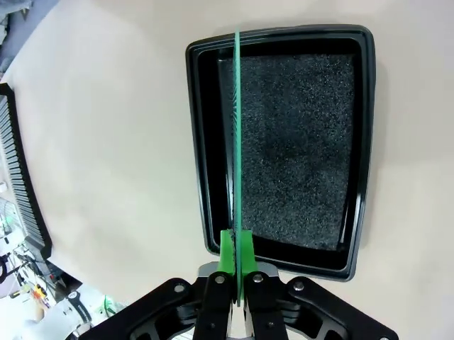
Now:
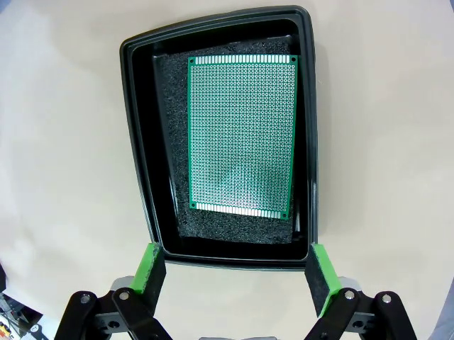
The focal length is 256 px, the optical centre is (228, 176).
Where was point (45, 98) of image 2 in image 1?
[108, 86]
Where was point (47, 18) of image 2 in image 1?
[108, 9]
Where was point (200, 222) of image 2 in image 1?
[252, 219]
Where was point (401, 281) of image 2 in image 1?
[429, 300]
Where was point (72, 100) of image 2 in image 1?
[135, 91]
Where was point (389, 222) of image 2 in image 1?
[428, 243]
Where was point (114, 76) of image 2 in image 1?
[179, 73]
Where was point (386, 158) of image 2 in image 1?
[434, 180]
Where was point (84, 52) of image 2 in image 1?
[148, 47]
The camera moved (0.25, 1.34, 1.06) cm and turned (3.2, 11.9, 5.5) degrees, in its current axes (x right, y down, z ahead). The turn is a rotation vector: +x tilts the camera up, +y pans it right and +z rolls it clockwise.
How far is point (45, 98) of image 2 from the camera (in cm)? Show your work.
Same point in image 1: (108, 86)
Lens distortion: too large to triangulate
Depth: about 24.0 cm
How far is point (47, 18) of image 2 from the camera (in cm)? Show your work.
Same point in image 1: (108, 9)
Lens distortion: too large to triangulate
Depth: about 20.9 cm
